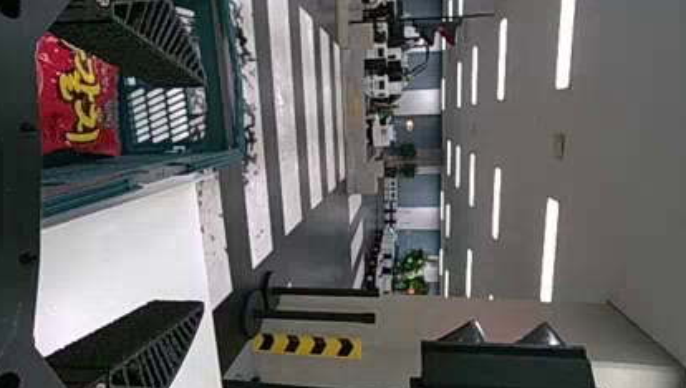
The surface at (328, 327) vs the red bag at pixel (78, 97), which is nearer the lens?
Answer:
The red bag at pixel (78, 97)
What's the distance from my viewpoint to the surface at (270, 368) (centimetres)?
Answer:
257 cm
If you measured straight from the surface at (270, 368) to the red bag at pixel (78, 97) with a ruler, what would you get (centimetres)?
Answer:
263 cm
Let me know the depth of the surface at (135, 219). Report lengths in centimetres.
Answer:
47 cm
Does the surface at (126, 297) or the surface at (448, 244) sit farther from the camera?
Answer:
The surface at (448, 244)
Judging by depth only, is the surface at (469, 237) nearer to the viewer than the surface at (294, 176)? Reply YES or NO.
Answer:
NO
